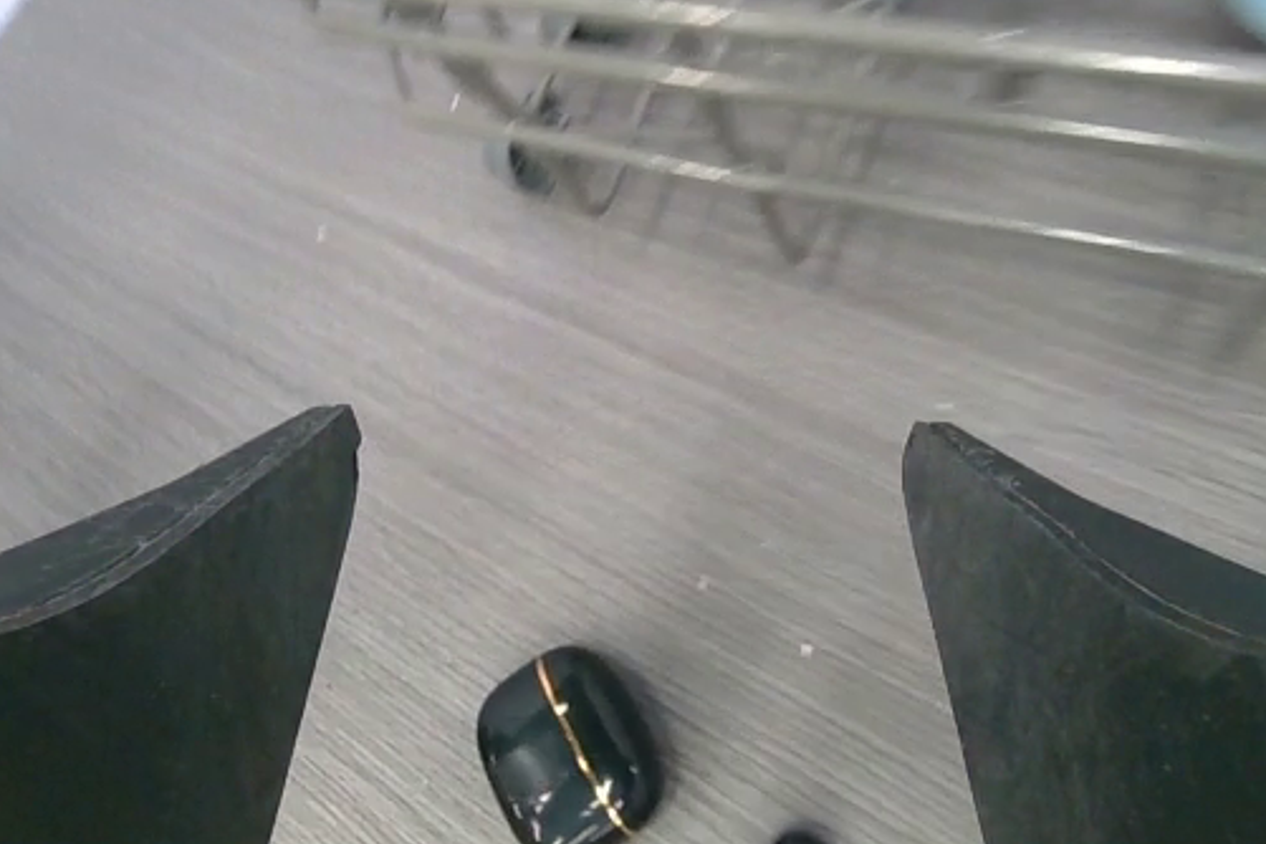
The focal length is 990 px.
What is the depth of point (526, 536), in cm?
30.5
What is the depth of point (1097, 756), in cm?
8.9
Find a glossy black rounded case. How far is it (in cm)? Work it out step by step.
Pixel: (564, 734)
Edge pixels: (521, 669), (616, 842)
Size in pixels = √((616 − 521)² + (842 − 669)²) = 197 px
True size ≈ 5.0 cm
Depth = focal length × true size ÷ size in pixels = 990 × 5.0 ÷ 197 = 25.1 cm
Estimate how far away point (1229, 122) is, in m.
0.277
